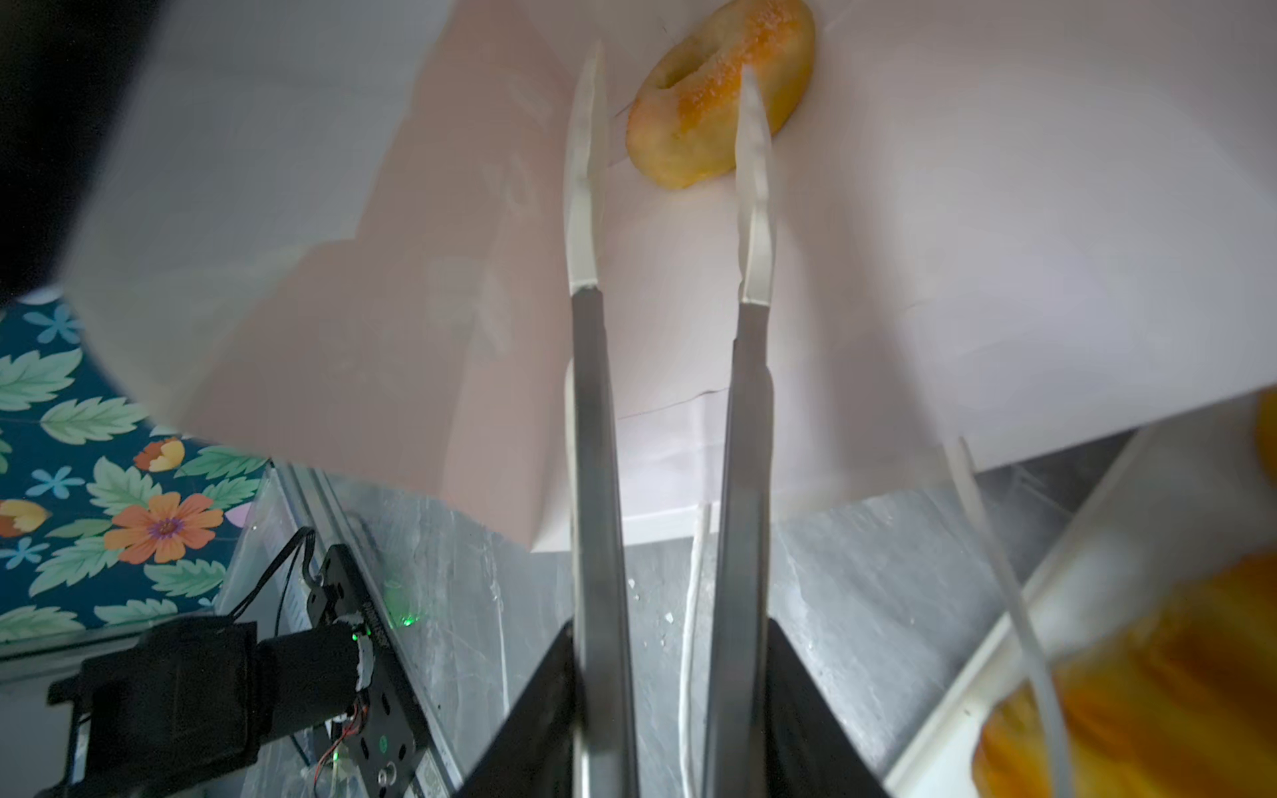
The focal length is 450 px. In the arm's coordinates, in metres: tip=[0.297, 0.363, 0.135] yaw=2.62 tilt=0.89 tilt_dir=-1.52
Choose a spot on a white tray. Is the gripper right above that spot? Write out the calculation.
White tray: pixel (1177, 511)
Going straight down, the gripper lands at: (820, 570)
Gap right in the image: about 0.109 m
Gap up in the image: about 0.022 m
Image right, in the arm's axes = (cos(yaw), sin(yaw)) = (cos(2.62), sin(2.62)) = (-0.867, 0.498)
Image up, in the arm's axes = (-sin(yaw), cos(yaw)) = (-0.498, -0.867)
Move = gap right * image right + gap up * image up = 0.109 * (-0.867, 0.498) + 0.022 * (-0.498, -0.867) = (-0.105, 0.035) m
Goal = tip + move = (0.297, 0.363) + (-0.105, 0.035) = (0.192, 0.398) m
Length of the move = sqrt((-0.105)^2 + 0.035^2) = 0.111 m
Lined up (within 0.02 m)? 0.111 >= 0.02, so no
